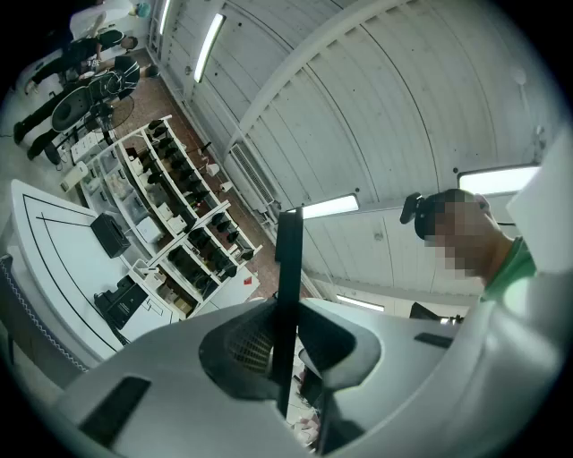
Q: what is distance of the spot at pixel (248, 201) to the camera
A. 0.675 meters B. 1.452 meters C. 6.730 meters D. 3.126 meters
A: D. 3.126 meters
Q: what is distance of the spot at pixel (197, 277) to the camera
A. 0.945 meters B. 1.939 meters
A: B. 1.939 meters
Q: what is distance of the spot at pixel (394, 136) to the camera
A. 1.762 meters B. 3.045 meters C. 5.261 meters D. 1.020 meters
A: D. 1.020 meters
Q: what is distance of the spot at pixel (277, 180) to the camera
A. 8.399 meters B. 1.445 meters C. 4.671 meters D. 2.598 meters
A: D. 2.598 meters
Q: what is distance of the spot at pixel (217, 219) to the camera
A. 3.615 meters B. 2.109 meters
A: B. 2.109 meters
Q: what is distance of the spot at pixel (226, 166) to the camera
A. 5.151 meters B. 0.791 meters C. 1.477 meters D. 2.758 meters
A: D. 2.758 meters
